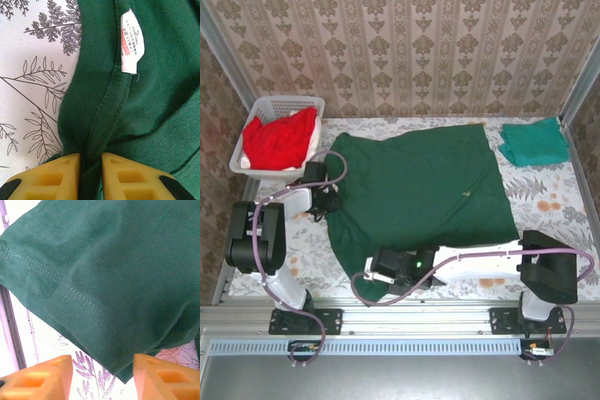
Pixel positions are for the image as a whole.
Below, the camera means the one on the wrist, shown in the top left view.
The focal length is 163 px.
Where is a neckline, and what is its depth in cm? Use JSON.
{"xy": [96, 125], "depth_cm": 8.6}
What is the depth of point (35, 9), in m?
0.085
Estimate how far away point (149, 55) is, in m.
0.092
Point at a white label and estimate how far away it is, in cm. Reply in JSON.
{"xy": [131, 41], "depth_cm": 8.5}
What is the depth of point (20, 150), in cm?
9.0
